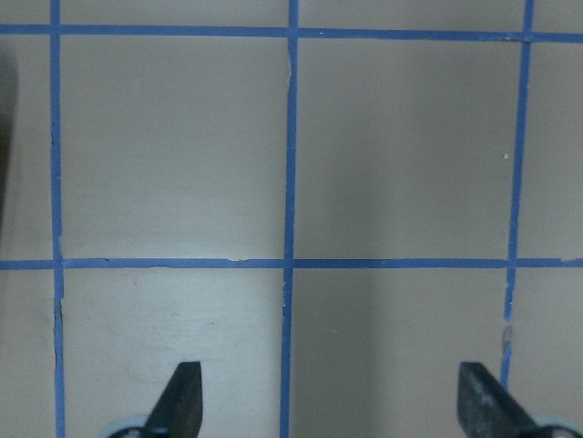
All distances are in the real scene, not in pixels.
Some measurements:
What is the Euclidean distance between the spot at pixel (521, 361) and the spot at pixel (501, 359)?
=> Around 0.023 m
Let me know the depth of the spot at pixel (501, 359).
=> Around 0.460 m
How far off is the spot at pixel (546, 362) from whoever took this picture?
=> Around 0.462 m
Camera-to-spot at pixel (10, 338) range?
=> Around 0.440 m
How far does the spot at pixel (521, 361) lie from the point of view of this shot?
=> Around 0.461 m
